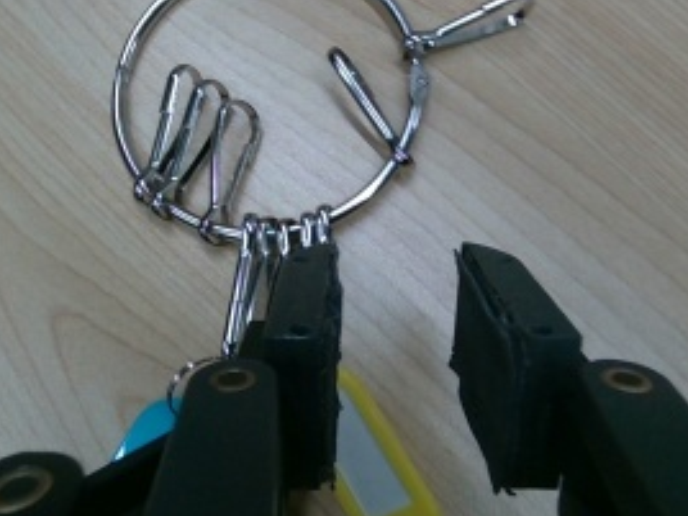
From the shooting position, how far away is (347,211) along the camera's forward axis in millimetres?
143

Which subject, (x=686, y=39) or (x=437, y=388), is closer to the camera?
(x=437, y=388)

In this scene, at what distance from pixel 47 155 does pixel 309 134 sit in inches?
2.78

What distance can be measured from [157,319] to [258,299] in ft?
0.08

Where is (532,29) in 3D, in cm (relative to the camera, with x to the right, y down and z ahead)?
(5.4, -6.5, 15.7)

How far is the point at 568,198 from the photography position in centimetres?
14.5

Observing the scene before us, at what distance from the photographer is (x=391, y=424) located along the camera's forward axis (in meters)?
0.13

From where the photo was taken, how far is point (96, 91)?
155mm

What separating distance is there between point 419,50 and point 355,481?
11.3 cm

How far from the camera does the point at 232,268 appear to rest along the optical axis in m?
0.14

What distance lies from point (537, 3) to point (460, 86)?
35mm

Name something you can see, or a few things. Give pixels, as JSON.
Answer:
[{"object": "key ring", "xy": [265, 101]}]

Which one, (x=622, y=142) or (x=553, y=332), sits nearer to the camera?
(x=553, y=332)

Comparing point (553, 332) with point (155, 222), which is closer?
point (553, 332)

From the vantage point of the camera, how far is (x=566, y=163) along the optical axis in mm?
147

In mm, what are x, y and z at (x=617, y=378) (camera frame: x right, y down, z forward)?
(35, 15, 70)

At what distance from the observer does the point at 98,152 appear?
15.0cm

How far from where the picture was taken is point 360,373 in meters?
0.14
